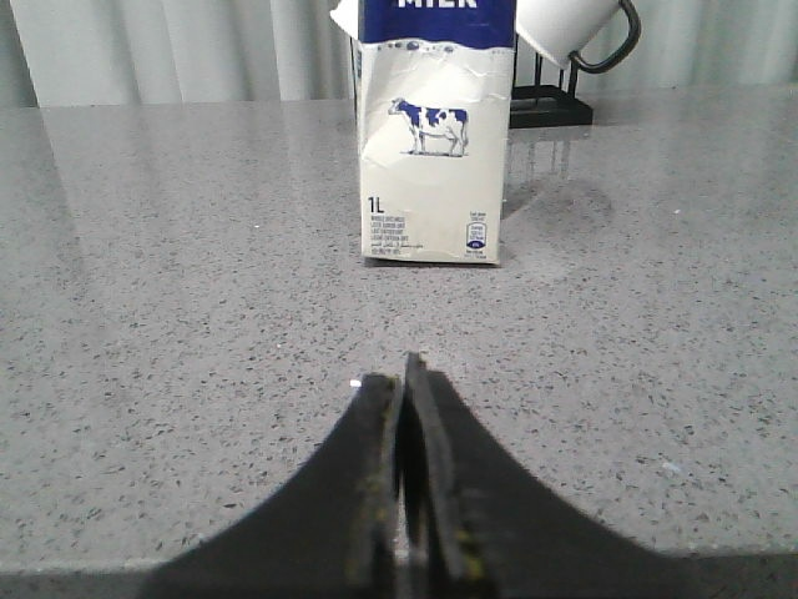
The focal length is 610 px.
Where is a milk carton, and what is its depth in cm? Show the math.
Location: (437, 56)
Edge pixels: (357, 128), (507, 131)
Size in pixels = sqrt((507 - 357)^2 + (131 - 128)^2) = 150 px
Physical size: about 7.2 cm
Depth = focal length * physical size / size in pixels = 610 * 7.2 / 150 = 29.3 cm
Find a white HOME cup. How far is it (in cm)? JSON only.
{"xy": [557, 28], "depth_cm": 52.7}
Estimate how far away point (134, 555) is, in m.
0.17
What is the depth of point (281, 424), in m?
0.22
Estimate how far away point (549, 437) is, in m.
0.21
